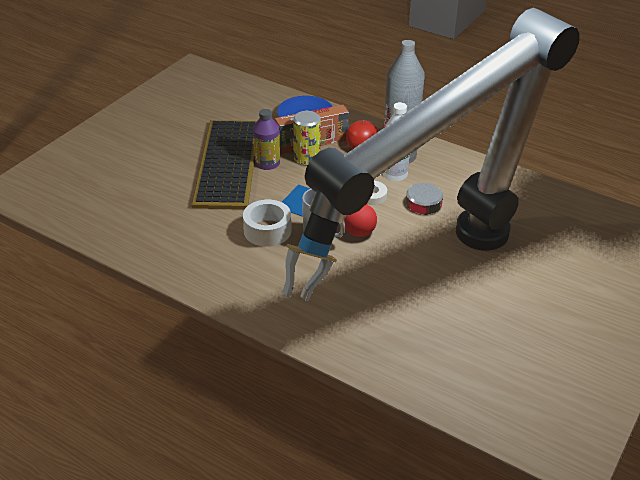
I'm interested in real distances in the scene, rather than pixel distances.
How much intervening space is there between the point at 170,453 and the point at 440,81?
2.08 meters

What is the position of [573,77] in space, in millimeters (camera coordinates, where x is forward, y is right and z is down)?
(3685, 1083, -694)

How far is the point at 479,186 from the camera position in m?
1.85

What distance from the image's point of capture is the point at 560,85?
3.63 m

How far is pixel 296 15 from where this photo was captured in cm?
410.6

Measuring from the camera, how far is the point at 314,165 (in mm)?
1592

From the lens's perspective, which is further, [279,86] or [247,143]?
[279,86]

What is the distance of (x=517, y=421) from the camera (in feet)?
5.08

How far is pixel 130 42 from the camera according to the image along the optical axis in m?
3.89

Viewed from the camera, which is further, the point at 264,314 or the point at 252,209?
the point at 252,209

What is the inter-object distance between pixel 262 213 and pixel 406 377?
548mm

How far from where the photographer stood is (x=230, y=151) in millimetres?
2153

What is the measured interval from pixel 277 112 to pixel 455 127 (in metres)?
1.25

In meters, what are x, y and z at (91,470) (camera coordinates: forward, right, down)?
(2.181, -0.578, 0.583)

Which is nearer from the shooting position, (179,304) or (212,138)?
(179,304)

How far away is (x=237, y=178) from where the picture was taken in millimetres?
2068

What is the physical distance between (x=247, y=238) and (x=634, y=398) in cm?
86.4
